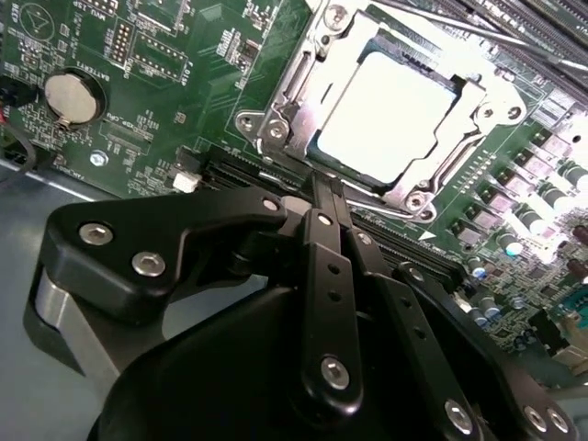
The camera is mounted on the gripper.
**Point (253, 392) or the cpu cover seen at (294, 92), farther from camera?
1. the cpu cover seen at (294, 92)
2. point (253, 392)**
1

**point (227, 390) or point (320, 106) nearer to camera
1. point (320, 106)
2. point (227, 390)**
2

**I wonder if the motherboard seen at (185, 83) is further away from the camera than point (401, 342).
1. No
2. Yes**
2

**I'm checking: point (400, 131) further than 0.1 m from the camera?
1. Yes
2. No**
1

**How far does the camera sit from point (381, 51)?
1. 0.13 m
2. 0.07 m**
1

**How far does the camera sit from point (98, 22)?
1. 0.09 m
2. 0.29 m
3. 0.20 m
4. 0.13 m**
4

